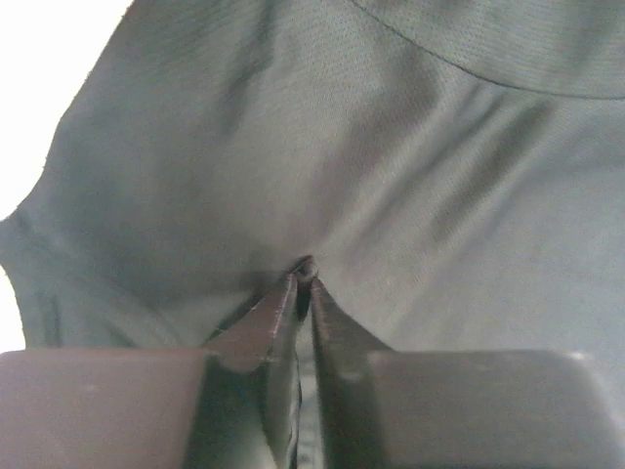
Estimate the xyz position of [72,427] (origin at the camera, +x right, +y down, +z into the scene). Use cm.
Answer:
(-1.8, 1.5, 3.0)

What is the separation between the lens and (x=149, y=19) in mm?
102

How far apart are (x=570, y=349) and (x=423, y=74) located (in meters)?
0.209

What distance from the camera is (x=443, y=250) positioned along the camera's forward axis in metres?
0.169

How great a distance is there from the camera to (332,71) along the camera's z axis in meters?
0.120

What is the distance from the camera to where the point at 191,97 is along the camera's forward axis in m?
0.114

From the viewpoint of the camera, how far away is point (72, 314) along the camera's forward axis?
0.137m

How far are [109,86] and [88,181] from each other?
0.097 ft

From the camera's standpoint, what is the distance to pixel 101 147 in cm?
11.4

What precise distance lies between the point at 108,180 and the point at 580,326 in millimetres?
261

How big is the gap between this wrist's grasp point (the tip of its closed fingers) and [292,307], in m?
0.036

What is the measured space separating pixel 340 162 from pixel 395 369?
0.362 feet

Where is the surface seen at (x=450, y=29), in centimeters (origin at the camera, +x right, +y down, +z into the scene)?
(4.7, -6.7, 12.2)

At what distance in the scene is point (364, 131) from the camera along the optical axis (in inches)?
5.22

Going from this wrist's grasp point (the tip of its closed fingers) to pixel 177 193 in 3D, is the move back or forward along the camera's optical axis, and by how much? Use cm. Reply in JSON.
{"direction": "back", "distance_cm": 2.3}

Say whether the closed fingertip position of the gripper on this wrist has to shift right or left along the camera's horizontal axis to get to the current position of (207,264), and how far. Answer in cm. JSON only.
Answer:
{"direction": "left", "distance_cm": 3.5}

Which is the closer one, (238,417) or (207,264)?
(238,417)

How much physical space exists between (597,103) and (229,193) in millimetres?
148

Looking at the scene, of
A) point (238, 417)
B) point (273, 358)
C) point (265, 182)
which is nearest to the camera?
point (238, 417)

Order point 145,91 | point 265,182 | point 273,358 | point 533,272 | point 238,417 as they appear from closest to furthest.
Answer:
point 238,417 < point 273,358 < point 145,91 < point 265,182 < point 533,272

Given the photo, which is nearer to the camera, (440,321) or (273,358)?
(273,358)

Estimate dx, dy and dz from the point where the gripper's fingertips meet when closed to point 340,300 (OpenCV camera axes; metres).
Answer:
(0.017, 0.009, 0.019)

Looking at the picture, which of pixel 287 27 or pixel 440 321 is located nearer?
pixel 287 27

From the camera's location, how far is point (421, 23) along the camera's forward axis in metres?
0.119

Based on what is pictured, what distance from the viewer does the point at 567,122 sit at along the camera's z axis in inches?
5.98

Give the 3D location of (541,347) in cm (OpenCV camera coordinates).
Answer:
(14.2, 6.6, 22.7)

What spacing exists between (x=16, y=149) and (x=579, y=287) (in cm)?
25.9
